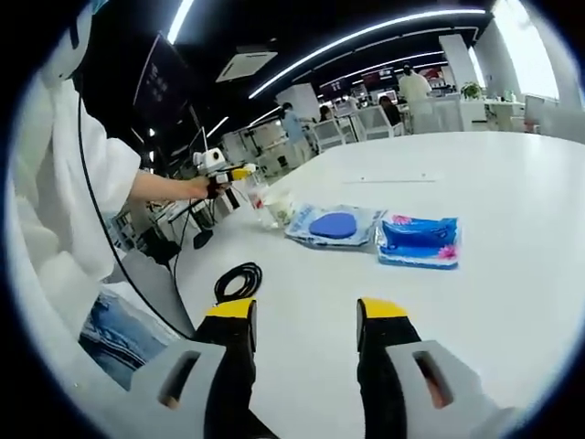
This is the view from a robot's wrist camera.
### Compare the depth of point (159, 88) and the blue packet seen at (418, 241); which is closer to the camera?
the blue packet seen at (418, 241)

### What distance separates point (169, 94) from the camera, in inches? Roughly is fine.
21 in

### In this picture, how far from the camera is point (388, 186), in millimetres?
476 mm

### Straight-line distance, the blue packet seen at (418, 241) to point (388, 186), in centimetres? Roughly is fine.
26 cm

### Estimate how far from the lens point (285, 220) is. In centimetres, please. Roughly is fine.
46 cm

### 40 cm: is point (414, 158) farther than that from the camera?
yes

